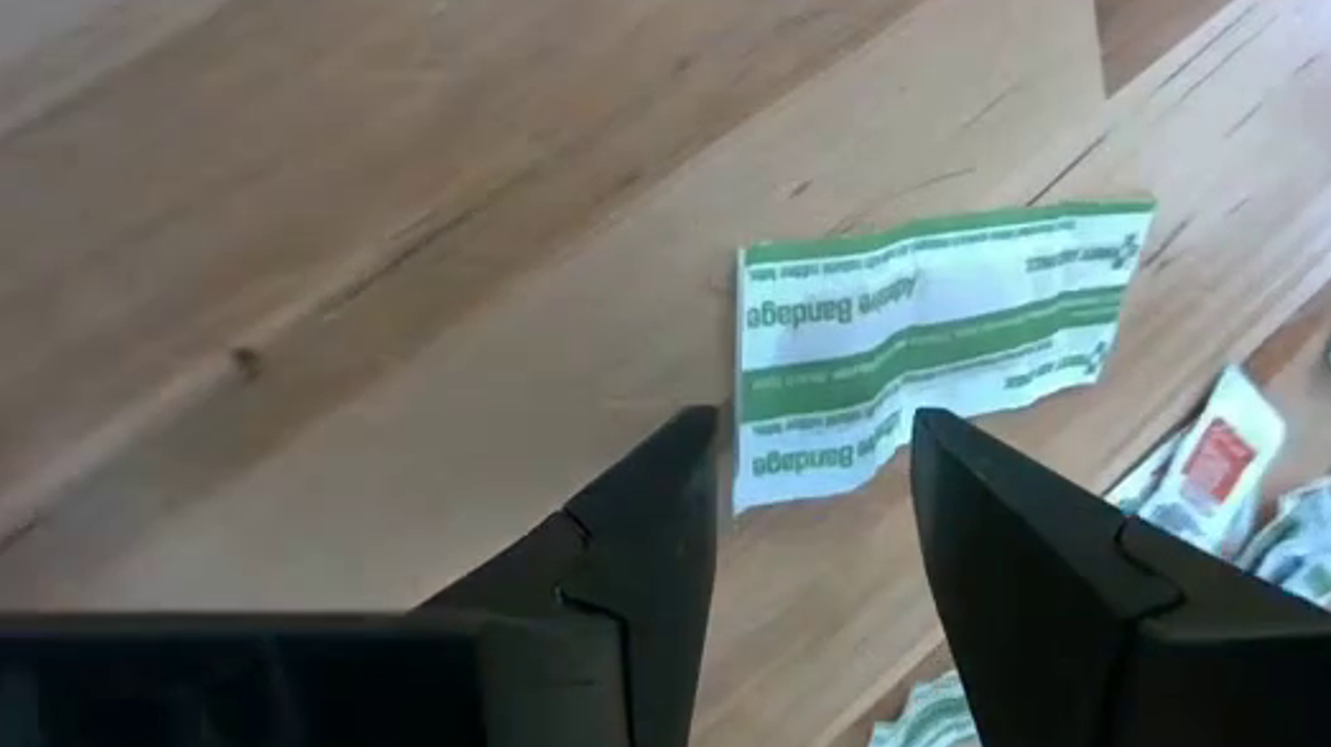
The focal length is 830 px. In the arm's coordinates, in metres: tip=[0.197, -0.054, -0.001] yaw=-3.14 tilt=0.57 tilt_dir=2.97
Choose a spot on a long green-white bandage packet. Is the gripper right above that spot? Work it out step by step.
Long green-white bandage packet: at (942, 330)
Going straight down, the gripper lands at: (793, 436)
Offset right in the image: about 0.025 m
Offset up in the image: about 0.010 m
Image right, in the arm's axes = (cos(yaw), sin(yaw)) = (cos(-3.14), sin(-3.14)) = (-1.000, -0.002)
Image up, in the arm's axes = (-sin(yaw), cos(yaw)) = (0.002, -1.000)
Move = offset right * image right + offset up * image up = 0.025 * (-1.000, -0.002) + 0.010 * (0.002, -1.000) = (-0.025, -0.010) m
New position = tip + move = (0.197, -0.054) + (-0.025, -0.010) = (0.172, -0.064) m
Length of the move = sqrt((-0.025)^2 + (-0.010)^2) = 0.027 m
Lined up (within 0.02 m)? 0.027 >= 0.02, so no
